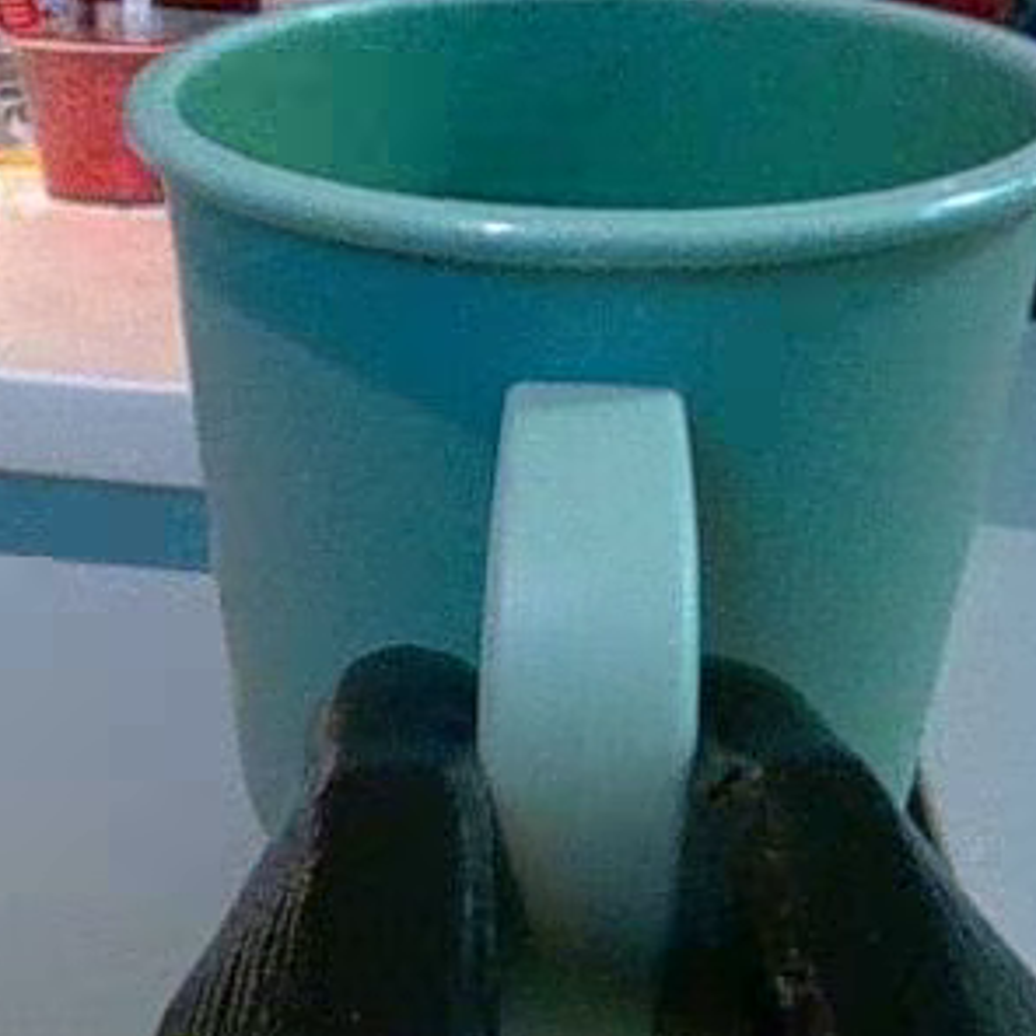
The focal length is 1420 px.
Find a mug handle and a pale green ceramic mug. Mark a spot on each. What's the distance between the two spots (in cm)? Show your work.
Mug handle: at (589, 691), depth ≈ 7.8 cm
Pale green ceramic mug: at (603, 299), depth ≈ 9.3 cm
Difference across the image ≈ 2.5 cm
Depth difference = 9.3 - 7.8 = 1.5 cm
Distance = √(difference across the image² + depth difference²) = √(2.5² + 1.5²) = 2.9 cm
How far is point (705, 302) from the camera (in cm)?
9.3
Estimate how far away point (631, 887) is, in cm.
8.0
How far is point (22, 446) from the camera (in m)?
0.474
